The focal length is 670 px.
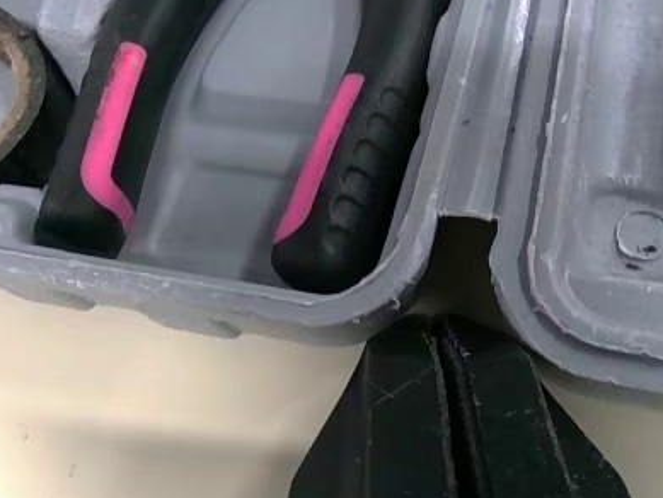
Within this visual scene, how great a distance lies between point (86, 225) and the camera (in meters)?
0.098

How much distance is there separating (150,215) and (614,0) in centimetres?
7.9

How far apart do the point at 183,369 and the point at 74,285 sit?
0.019 meters

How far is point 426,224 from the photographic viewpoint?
0.081m

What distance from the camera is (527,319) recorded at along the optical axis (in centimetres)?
7.5

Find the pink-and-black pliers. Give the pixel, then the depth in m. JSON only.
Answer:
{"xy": [375, 99], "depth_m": 0.092}

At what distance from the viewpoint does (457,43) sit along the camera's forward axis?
3.57 inches

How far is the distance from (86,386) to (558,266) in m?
0.071

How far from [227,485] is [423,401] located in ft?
0.135

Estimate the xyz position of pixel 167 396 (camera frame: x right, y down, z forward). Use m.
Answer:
(-0.024, 0.022, 0.100)

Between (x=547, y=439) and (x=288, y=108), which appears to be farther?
(x=288, y=108)

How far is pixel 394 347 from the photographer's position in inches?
3.03

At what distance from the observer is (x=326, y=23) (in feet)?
0.377

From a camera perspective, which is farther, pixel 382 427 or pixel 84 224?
pixel 84 224

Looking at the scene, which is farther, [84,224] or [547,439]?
[84,224]

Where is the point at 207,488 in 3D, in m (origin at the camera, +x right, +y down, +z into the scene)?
(-0.018, 0.034, 0.095)

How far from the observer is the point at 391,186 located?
9.0 centimetres

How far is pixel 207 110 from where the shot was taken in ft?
0.370
